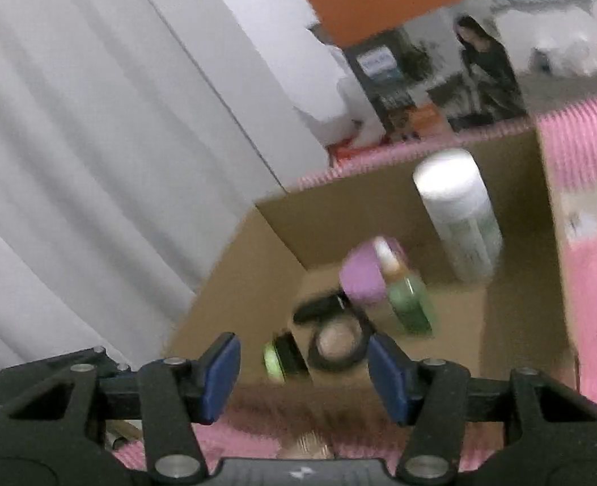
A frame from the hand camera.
Q1. How far off is the spot at pixel (139, 247) from the spot at pixel (276, 156)? Answer in inches. Leave out the unit.
A1. 27.2

Q2. Report the depth value at the box at (217, 293). Answer in inches. Leave out the unit.
A2. 16.2

Q3. how far away is the green bottle at (410, 301) from the camera in this shot
Answer in inches. Leave out the unit.
A3. 13.0

Q4. Depth check: is the spot at pixel (361, 198) in front of the spot at pixel (276, 156) from the camera's point of view? (yes/no)
A4. Yes

Q5. Find the real distance, not the image one, between the white curtain at (42, 123) and the box at (217, 293). Answer in inches. Leave out the unit.
A5. 43.0

